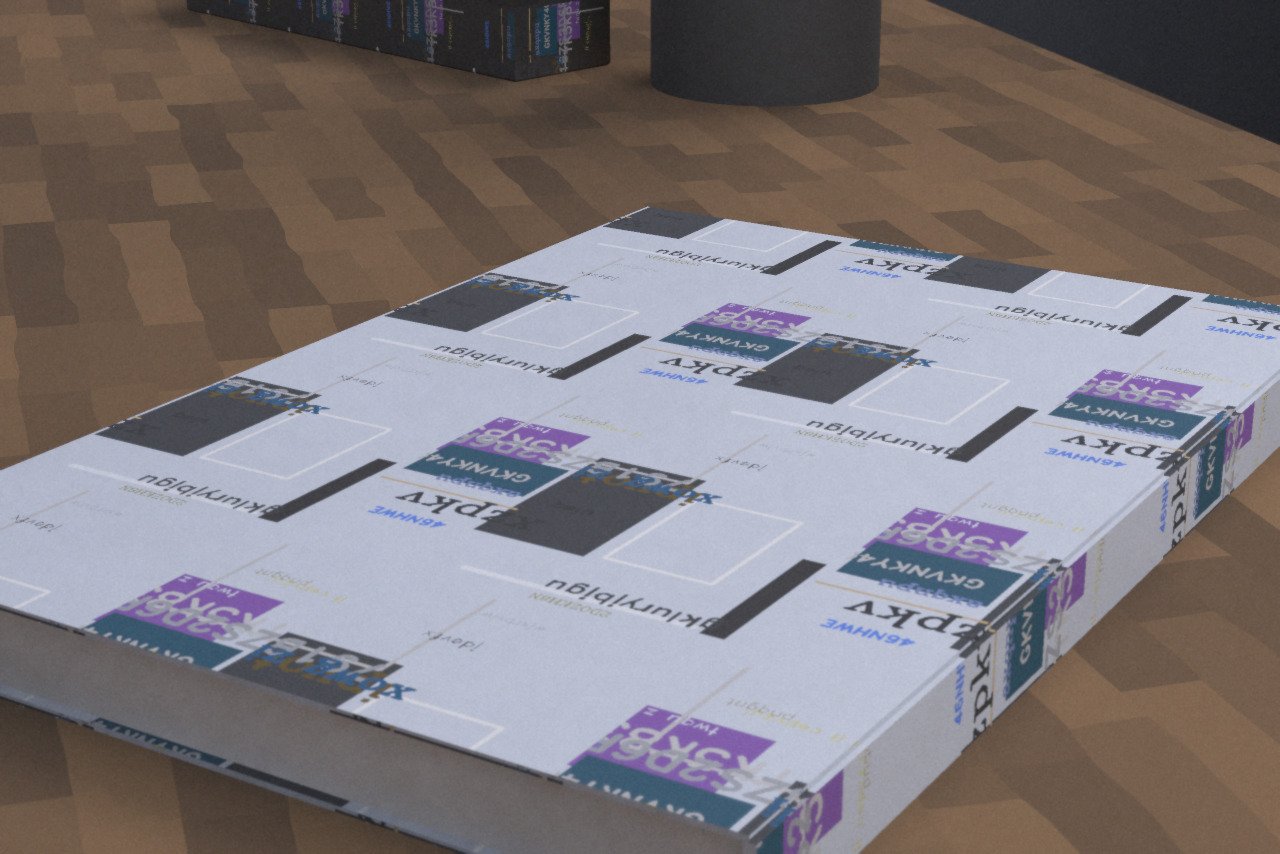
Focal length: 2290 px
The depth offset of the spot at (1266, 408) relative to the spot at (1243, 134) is -26.4 centimeters.
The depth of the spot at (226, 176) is 64.4 centimeters.
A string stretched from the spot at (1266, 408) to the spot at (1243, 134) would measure 28.5 centimeters.
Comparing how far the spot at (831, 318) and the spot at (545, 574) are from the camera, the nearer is the spot at (545, 574).
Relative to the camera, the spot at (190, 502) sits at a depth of 37.1 centimeters.
